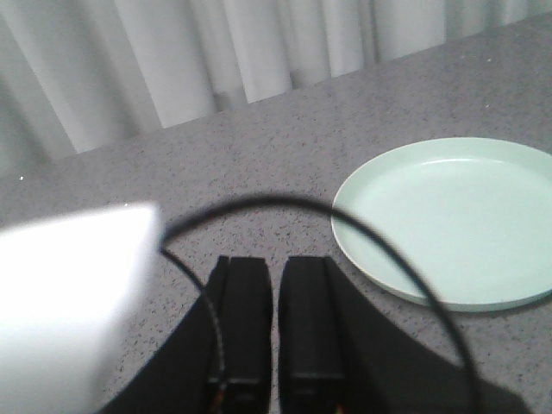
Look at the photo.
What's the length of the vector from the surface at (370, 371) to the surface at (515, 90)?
50.2 cm

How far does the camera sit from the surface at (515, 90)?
Approximately 47.9 cm.

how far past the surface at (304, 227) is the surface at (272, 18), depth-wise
Depth difference is 22.0 cm.

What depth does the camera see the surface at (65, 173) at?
Depth: 58.8 cm.

